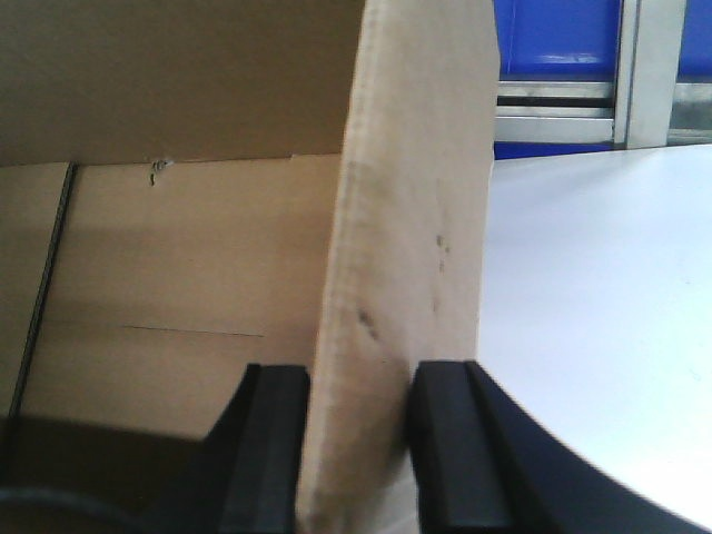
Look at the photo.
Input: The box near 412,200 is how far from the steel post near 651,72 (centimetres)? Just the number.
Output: 55.7
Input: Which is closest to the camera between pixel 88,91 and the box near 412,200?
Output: box near 412,200
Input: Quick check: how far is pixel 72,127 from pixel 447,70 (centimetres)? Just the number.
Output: 32.5
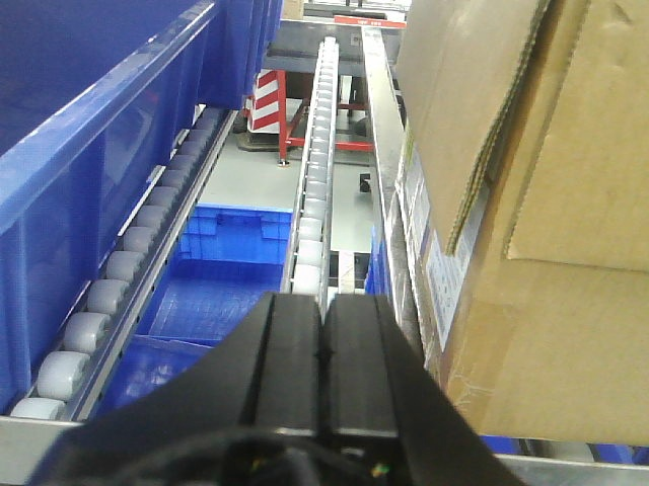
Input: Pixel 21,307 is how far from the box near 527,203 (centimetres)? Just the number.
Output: 25.8
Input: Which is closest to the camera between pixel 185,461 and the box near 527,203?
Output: pixel 185,461
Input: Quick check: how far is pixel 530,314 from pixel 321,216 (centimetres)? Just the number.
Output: 30.4
